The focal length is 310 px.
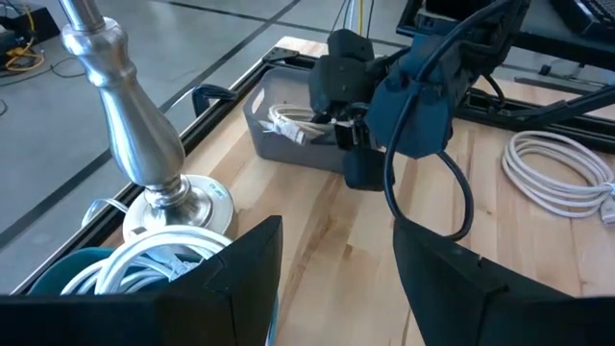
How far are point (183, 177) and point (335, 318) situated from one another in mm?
221

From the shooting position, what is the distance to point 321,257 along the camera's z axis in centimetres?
36.9

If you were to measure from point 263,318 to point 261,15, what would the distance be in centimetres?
324.5

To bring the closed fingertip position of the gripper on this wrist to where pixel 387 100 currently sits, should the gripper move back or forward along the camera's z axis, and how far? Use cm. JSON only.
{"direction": "forward", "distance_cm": 11.7}

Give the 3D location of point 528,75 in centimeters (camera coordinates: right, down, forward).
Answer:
(161.1, -74.0, 227.0)

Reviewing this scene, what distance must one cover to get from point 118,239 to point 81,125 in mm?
1859

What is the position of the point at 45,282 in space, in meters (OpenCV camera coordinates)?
(-0.226, 0.091, 0.263)

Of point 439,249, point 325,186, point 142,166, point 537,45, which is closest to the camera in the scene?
point 439,249

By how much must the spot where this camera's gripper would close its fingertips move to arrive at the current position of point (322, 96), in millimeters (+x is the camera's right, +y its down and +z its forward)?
(1, -92, 176)

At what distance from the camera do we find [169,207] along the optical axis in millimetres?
326

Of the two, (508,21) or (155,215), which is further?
(155,215)

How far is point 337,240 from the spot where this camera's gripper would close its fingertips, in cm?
28.3

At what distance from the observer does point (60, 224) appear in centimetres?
135.5

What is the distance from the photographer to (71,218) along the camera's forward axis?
1376 millimetres

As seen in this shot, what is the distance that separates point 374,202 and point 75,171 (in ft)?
5.622

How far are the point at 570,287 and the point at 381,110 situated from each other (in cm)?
32.0

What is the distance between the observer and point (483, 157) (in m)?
0.492

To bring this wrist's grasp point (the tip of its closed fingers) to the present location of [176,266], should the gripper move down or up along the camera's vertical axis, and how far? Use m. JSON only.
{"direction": "down", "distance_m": 0.057}

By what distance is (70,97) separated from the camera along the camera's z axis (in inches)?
78.48

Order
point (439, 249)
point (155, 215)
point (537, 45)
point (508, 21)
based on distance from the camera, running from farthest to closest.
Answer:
point (537, 45)
point (155, 215)
point (508, 21)
point (439, 249)

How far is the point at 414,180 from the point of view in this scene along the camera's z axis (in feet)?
1.497

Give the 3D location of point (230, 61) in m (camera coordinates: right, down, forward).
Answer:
(-0.604, -0.858, 2.338)

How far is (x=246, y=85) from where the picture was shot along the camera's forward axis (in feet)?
1.932

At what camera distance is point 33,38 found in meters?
2.356

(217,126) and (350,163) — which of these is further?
(217,126)

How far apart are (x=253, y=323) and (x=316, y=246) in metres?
0.310
